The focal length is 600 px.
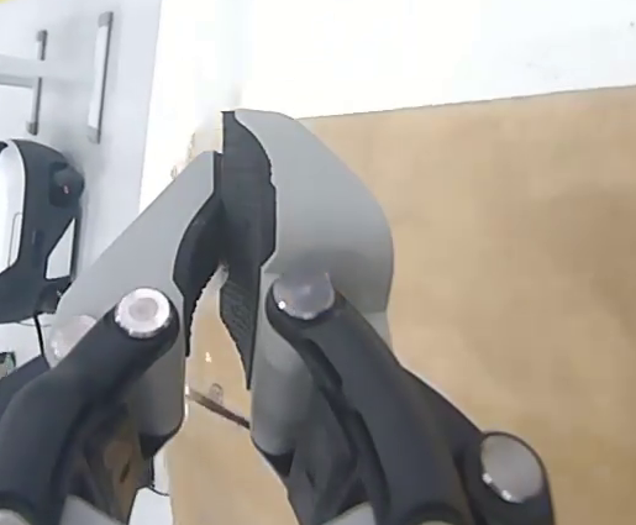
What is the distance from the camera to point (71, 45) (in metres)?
2.223

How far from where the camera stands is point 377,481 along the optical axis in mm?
73

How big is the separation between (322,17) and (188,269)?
1.269 feet

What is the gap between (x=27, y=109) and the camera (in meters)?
2.522

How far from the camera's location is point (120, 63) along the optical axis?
1.943 meters

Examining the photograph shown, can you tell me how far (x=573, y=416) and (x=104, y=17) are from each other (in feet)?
7.333

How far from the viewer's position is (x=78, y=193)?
79.36 inches

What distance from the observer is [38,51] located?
8.153 feet

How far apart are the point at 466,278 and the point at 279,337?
0.104 m

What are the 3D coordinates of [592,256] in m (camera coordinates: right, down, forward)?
(0.066, -0.001, 0.154)

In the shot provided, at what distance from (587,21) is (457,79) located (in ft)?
0.262

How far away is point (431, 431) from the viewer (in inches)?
3.00

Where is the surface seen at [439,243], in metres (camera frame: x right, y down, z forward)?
(0.035, -0.005, 0.185)

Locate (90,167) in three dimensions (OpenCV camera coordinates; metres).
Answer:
(-0.876, -0.344, 2.139)

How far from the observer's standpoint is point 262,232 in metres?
0.099

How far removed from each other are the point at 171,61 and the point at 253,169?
543mm

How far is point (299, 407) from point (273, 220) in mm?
28

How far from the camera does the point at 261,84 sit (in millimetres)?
493
